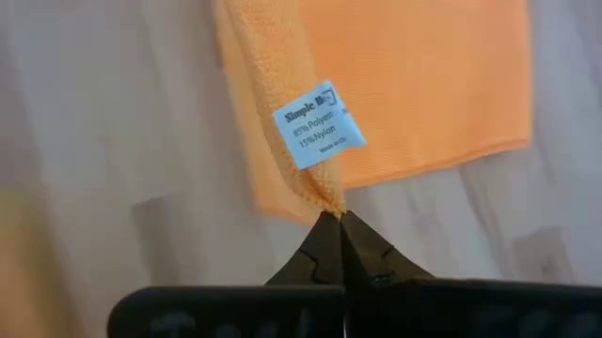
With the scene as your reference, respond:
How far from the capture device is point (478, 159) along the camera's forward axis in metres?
0.236

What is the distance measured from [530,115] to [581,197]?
0.076m

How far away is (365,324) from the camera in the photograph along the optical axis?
0.068m

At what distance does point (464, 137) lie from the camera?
0.760ft

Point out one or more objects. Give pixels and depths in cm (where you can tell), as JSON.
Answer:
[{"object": "towel", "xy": [414, 84], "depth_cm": 23.1}, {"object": "blue label", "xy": [317, 124]}]

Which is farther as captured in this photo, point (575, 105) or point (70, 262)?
point (575, 105)

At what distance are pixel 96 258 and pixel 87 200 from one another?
0.137 ft

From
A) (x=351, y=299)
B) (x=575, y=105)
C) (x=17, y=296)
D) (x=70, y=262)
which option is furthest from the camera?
(x=575, y=105)

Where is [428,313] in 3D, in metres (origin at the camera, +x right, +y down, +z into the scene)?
(0.017, 0.019, 0.041)

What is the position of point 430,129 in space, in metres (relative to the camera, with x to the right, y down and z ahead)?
(0.097, -0.032, 0.230)

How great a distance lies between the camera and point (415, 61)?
23.2 centimetres

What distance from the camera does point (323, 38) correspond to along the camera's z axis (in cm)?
22.6

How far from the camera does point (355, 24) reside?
229 mm

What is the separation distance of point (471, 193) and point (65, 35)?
325mm

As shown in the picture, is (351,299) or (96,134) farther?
(96,134)

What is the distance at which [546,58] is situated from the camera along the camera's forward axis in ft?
0.799

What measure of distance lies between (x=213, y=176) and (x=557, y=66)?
0.933 feet

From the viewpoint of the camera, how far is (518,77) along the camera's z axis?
23.7cm
